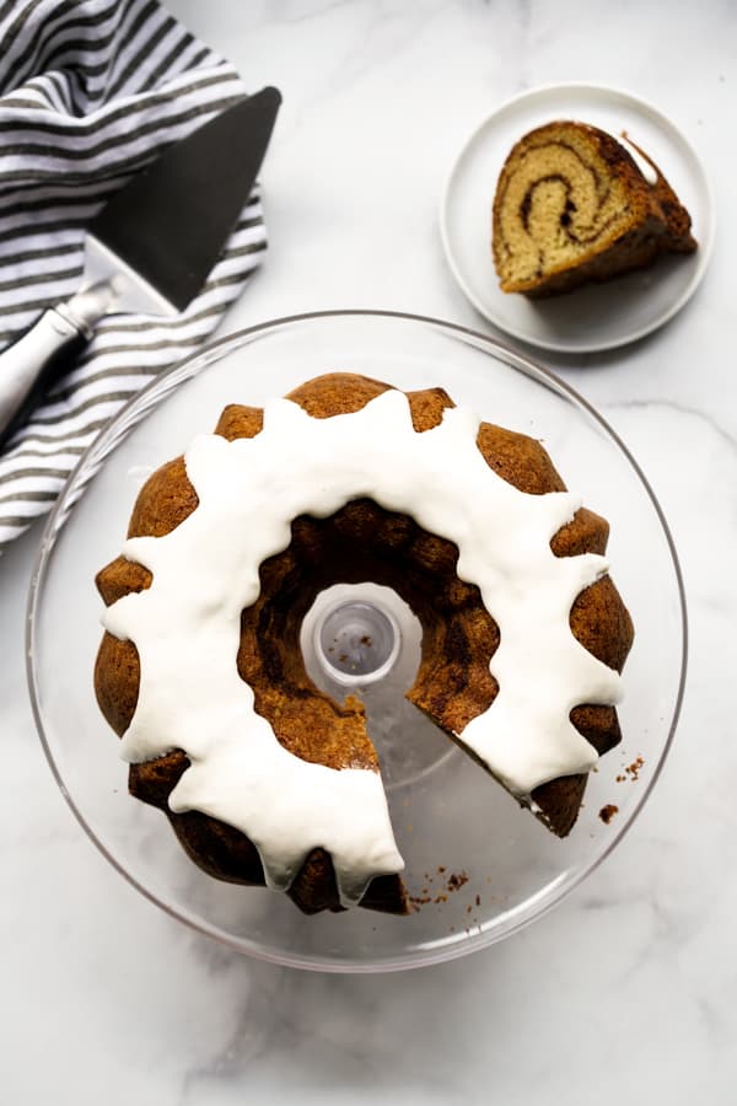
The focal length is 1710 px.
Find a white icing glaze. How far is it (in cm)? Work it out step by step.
Pixel: (229, 585)
Edge pixels: (125, 733), (579, 504)
Span in pixels = sqrt((579 - 125)**2 + (733 - 504)**2) = 508 px
Actual span ~ 23.3 cm
Depth = focal length * actual span / span in pixels = 1710 * 23.3 / 508 = 78.4 cm
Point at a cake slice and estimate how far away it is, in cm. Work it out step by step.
Pixel: (581, 210)
Edge pixels: (493, 218), (682, 205)
Span in pixels = sqrt((682 - 493)**2 + (218 - 205)**2) = 189 px
Actual span ~ 10.2 cm
Depth = focal length * actual span / span in pixels = 1710 * 10.2 / 189 = 92.3 cm
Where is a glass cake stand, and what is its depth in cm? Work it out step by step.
Pixel: (421, 768)
Edge pixels: (220, 341), (485, 945)
Span in pixels = sqrt((485 - 220)**2 + (945 - 341)**2) = 660 px
Actual span ~ 34.6 cm
Depth = focal length * actual span / span in pixels = 1710 * 34.6 / 660 = 89.6 cm
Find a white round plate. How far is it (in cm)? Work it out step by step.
Pixel: (595, 300)
Edge pixels: (509, 101), (634, 337)
Span in pixels = sqrt((634 - 509)**2 + (337 - 101)**2) = 267 px
Actual span ~ 14.7 cm
Depth = focal length * actual span / span in pixels = 1710 * 14.7 / 267 = 94.1 cm
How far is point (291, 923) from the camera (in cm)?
89.5
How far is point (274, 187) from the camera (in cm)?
95.9
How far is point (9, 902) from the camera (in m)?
0.922
